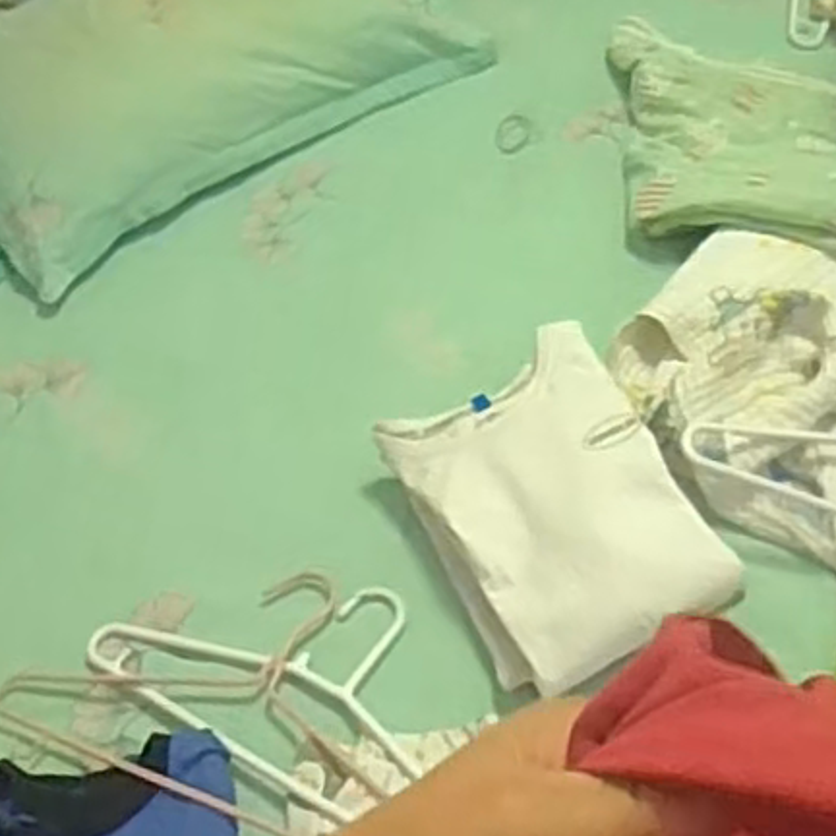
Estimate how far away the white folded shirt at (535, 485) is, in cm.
97.0
